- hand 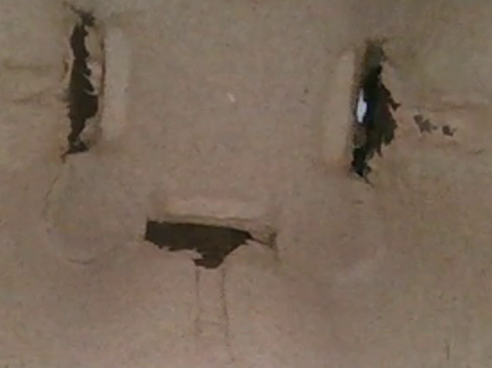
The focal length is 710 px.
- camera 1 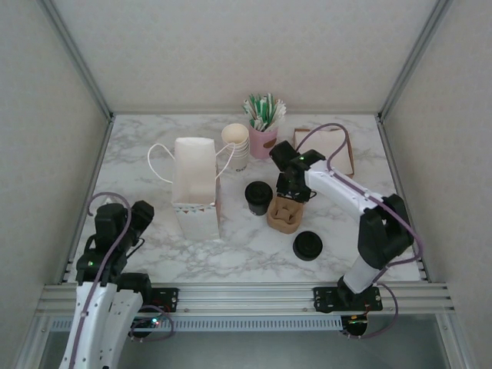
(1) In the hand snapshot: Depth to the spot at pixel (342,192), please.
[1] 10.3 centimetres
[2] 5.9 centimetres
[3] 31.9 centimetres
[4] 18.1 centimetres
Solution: 1
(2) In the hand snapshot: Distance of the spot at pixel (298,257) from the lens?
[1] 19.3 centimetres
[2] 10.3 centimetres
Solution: 2
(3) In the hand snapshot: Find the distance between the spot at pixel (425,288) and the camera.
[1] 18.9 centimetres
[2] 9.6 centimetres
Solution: 2
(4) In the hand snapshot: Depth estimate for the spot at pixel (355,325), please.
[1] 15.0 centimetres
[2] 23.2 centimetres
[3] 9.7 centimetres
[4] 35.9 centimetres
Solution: 3
